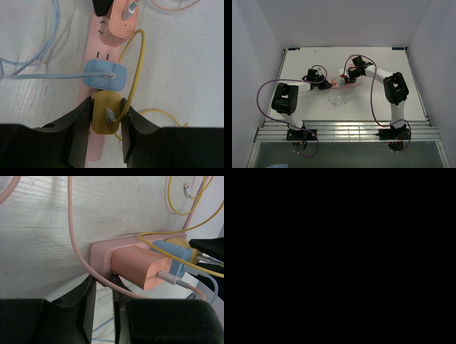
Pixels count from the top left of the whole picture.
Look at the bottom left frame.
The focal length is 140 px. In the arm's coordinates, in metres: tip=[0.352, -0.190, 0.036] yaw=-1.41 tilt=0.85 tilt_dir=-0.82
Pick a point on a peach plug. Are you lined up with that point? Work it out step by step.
Peach plug: at (140, 268)
Going straight down, the gripper lands at: (104, 276)
Gap right in the picture ~ 0.005 m
Gap up in the picture ~ 0.025 m
Picture right, in the arm's axes = (cos(yaw), sin(yaw)) = (cos(-1.41), sin(-1.41)) = (0.160, -0.987)
Picture up, in the arm's axes = (-sin(yaw), cos(yaw)) = (0.987, 0.160)
Move = gap right * picture right + gap up * picture up = 0.005 * (0.160, -0.987) + 0.025 * (0.987, 0.160) = (0.025, -0.001) m
New position = tip + move = (0.352, -0.190) + (0.025, -0.001) = (0.377, -0.191) m
Distance to move = sqrt(0.025**2 + (-0.001)**2) = 0.025 m
Lined up (within 0.02 m)? 0.025 >= 0.02, so no
